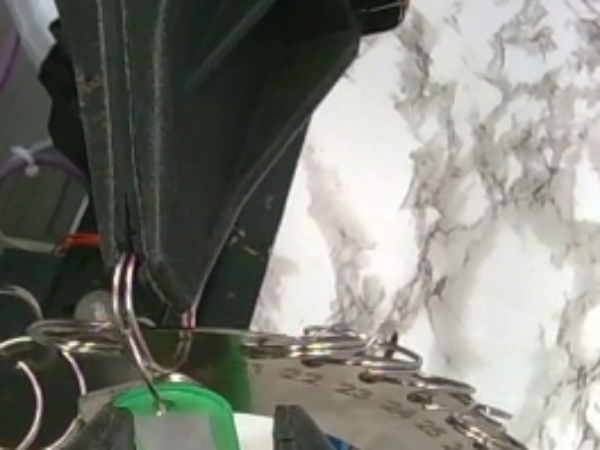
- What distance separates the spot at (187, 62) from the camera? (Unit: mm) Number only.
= 154
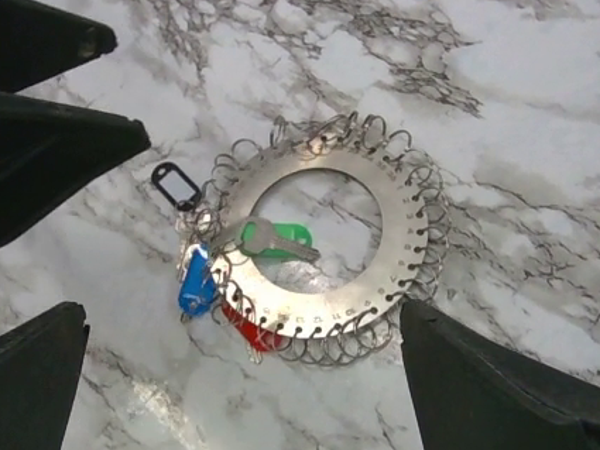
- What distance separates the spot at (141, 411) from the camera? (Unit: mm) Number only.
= 338
